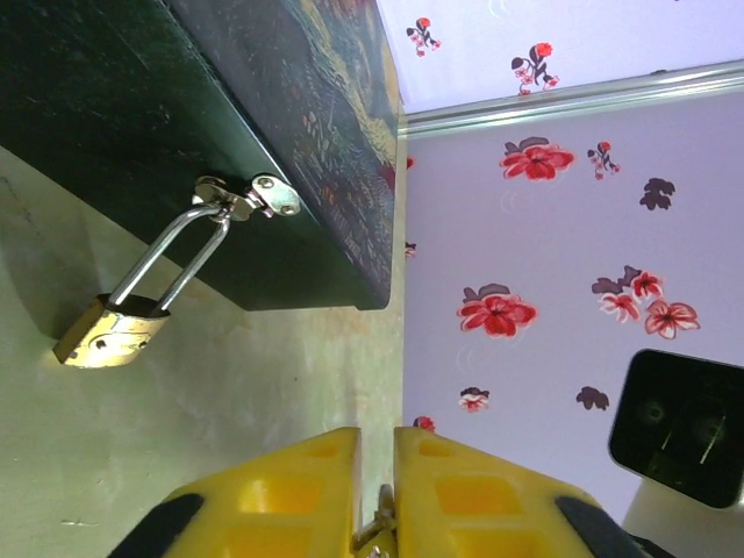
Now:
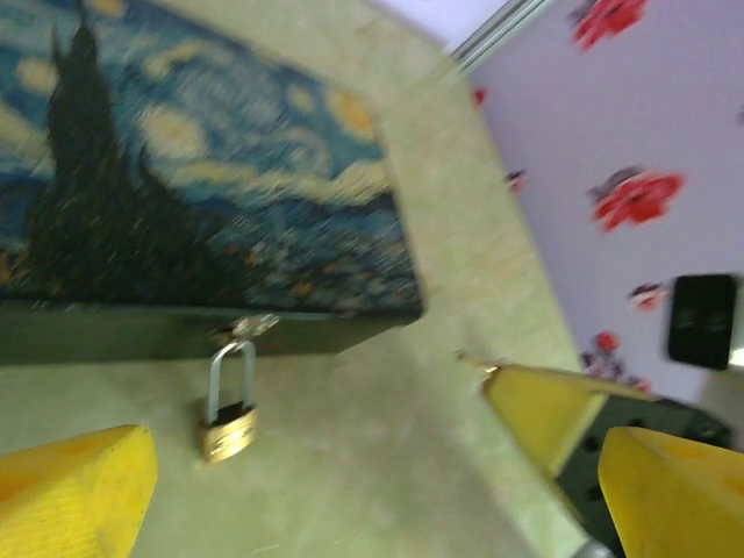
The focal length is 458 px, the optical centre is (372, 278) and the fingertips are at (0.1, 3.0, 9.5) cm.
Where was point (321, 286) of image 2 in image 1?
[339, 208]
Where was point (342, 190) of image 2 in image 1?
[372, 133]
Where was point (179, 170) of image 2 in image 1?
out of view
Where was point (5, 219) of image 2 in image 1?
out of view
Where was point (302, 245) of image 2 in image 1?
[338, 153]
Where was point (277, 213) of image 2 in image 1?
[332, 100]
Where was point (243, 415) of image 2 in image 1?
[149, 319]
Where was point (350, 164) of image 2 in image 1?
[379, 118]
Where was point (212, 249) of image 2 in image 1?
[283, 72]
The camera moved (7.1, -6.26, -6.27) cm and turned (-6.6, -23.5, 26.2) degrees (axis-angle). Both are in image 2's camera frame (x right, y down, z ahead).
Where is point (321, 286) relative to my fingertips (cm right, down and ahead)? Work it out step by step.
Match in image 1: (339, 208)
Lens distortion: small
Without the rotation = (339, 208) rotated by (6.6, 23.5, -26.2) degrees = (484, 129)
Parallax in x = 484 − 321 = 163 px
Pixels from centre = 484 − 372 = 112 px
Depth = (focal length × move right − pixels from centre × move ahead) ÷ parallax = (458 × 7.1 − 112 × (-6.27)) ÷ 163 = (3251.8 − (-702.24)) ÷ 163 = 3954.04 ÷ 163 = 24.3 cm
Right of the camera = (x − centre x) × depth ÷ focal length = (321 − 372) × 24.3 ÷ 458 = -2.7 cm
Down from the camera = (y − centre y) × depth ÷ focal length = (286 − 278) × 24.3 ÷ 458 = 0.4 cm
Offset = (right, down, depth) − fingertips = (-2.7, 0.4, 24.3) − (0.1, 3.0, 9.5) = (-2.8, -2.6, 14.8) cm
If I closed now, would that point be between the fingertips? no
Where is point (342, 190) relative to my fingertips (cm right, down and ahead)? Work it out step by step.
Match in image 1: (372, 133)
Lens distortion: small
Without the rotation = (372, 133) rotated by (6.6, 23.5, -26.2) degrees = (481, 35)
Parallax in y = 35 − 190 = -155 px
Pixels from centre = 35 − 278 = -243 px
Depth = (focal length × move down − pixels from centre × move ahead) ÷ parallax = (458 × (-6.26) − (-243) × (-6.27)) ÷ (-155) = (-2867.08 − 1523.61) ÷ (-155) = -4390.69 ÷ (-155) = 28.3 cm
Right of the camera = (x − centre x) × depth ÷ focal length = (342 − 372) × 28.3 ÷ 458 = -1.9 cm
Down from the camera = (y − centre y) × depth ÷ focal length = (190 − 278) × 28.3 ÷ 458 = -5.4 cm
Offset = (right, down, depth) − fingertips = (-1.9, -5.4, 28.3) − (0.1, 3.0, 9.5) = (-2.0, -8.4, 18.8) cm
If I closed now, would that point be between the fingertips? no
